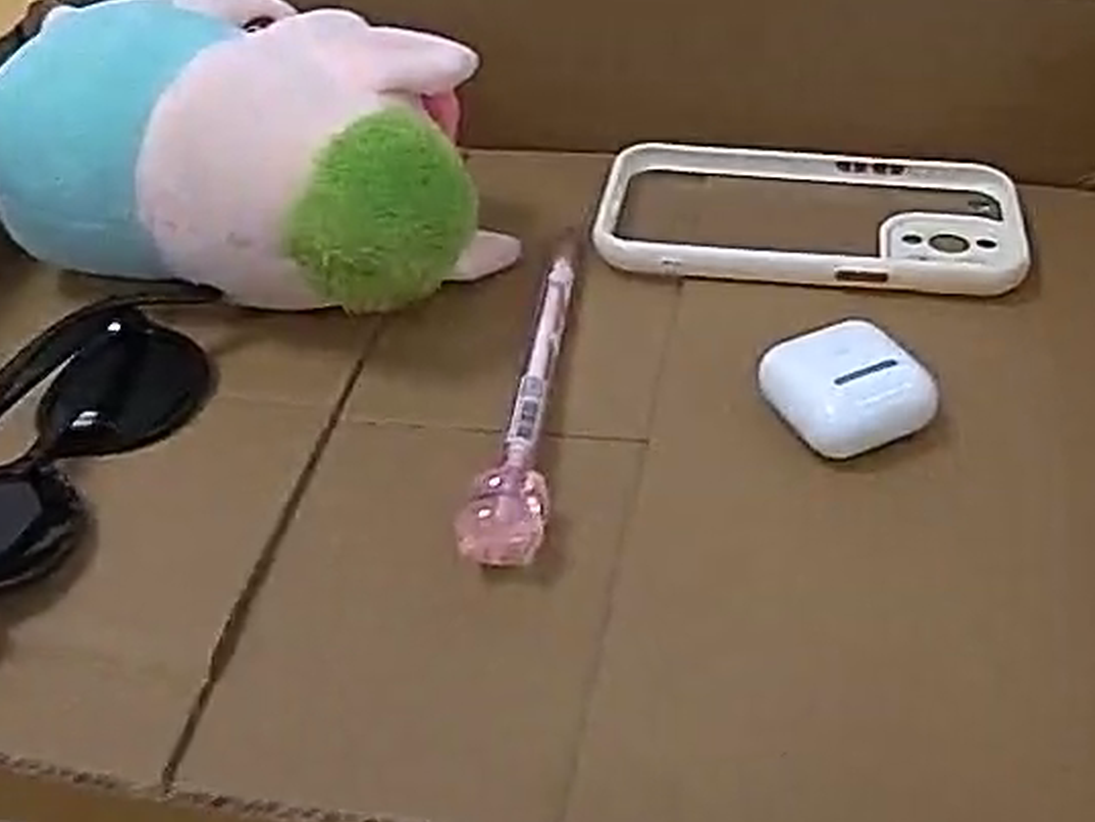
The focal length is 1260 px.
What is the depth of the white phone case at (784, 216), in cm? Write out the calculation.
Real size ≈ 15.7 cm
Opposite edges: (598, 205), (1027, 232)
Size in pixels = √((1027 - 598)² + (232 - 205)²) = 430 px
Distance = focal length × real size / size in pixels = 1260 × 15.7 / 430 = 46.0 cm
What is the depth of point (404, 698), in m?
0.302
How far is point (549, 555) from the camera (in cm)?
33.5
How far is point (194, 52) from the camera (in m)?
0.378
